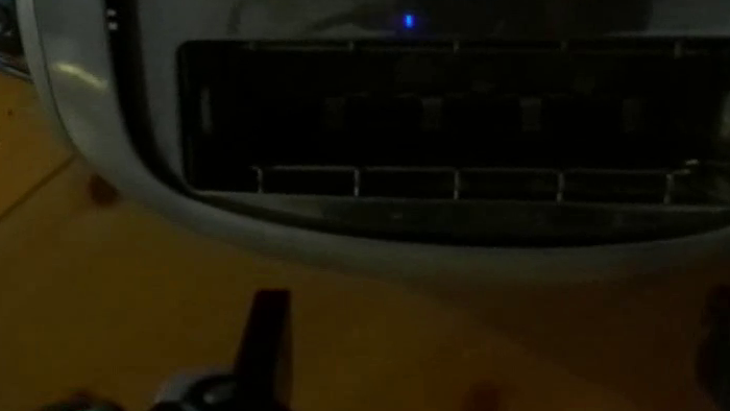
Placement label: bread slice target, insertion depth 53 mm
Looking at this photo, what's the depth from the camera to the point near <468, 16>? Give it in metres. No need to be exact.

0.18 m

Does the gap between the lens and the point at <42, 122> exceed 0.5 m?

Nope

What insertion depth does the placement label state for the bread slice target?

53 mm

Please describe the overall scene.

The dimly lit photo shows a grey appliance resembling a toaster, viewed from above on a brownish-yellow surface that appears to be wood. Dark parts that probably belong to the gripper extend into view along the lower edge.

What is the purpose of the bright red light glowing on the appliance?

The small glowing light on the appliance is blue, not red, and its purpose cannot be determined from the photo.

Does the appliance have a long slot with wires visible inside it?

Yes, the appliance has a long, dark slot with thin wires visible inside it.

